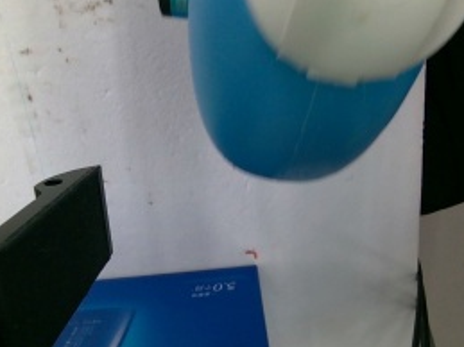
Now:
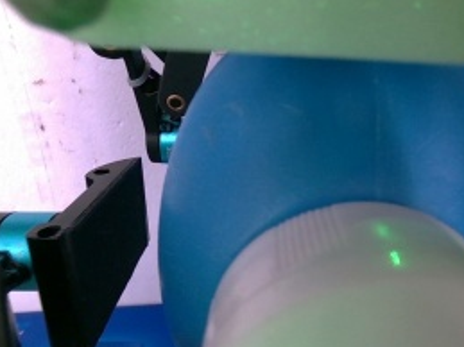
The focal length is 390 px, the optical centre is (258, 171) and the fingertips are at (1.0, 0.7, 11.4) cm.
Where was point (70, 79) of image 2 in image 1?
[57, 48]
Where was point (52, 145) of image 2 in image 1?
[40, 116]
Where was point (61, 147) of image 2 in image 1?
[49, 117]
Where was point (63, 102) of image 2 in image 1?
[50, 72]
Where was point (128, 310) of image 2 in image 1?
[116, 282]
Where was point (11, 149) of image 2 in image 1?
out of view
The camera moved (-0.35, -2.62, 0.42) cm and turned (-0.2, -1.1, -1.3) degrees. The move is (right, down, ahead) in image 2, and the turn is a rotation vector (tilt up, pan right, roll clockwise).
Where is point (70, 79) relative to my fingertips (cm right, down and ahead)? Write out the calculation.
In image 1: (57, 48)
Lens distortion: small
Without the rotation = (57, 48) rotated by (0.2, 1.1, 1.3) degrees = (69, 43)
Shift in y = 43 - 79 = -36 px
Pixels from centre = 43 - 171 = -128 px
Depth = (focal length × move down - pixels from centre × move ahead) / shift = (390 × (-2.62) - (-128) × 0.42) / (-36) = (-1021.8 - (-53.76)) / (-36) = -968.04 / (-36) = 26.9 cm
Right of the camera = (x - centre x) × depth / focal length = (70 - 258) × 26.9 / 390 = -13.0 cm
Down from the camera = (y - centre y) × depth / focal length = (79 - 171) × 26.9 / 390 = -6.3 cm
Offset = (right, down, depth) - fingertips = (-13.0, -6.3, 26.9) - (1.0, 0.7, 11.4) = (-14.0, -7.0, 15.5) cm
Between the fingers? no
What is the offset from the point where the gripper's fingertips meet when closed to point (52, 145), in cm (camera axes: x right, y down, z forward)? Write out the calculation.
In image 1: (40, 116)
Lens distortion: small
Without the rotation = (40, 116) rotated by (0.2, 1.1, 1.3) degrees = (51, 110)
Shift in y = 110 - 145 = -35 px
Pixels from centre = 110 - 171 = -61 px
Depth = (focal length × move down - pixels from centre × move ahead) / shift = (390 × (-2.62) - (-61) × 0.42) / (-35) = (-1021.8 - (-25.62)) / (-35) = -996.18 / (-35) = 28.5 cm
Right of the camera = (x - centre x) × depth / focal length = (52 - 258) × 28.5 / 390 = -15.1 cm
Down from the camera = (y - centre y) × depth / focal length = (145 - 171) × 28.5 / 390 = -1.9 cm
Offset = (right, down, depth) - fingertips = (-15.1, -1.9, 28.5) - (1.0, 0.7, 11.4) = (-16.1, -2.6, 17.1) cm
Between the fingers? no
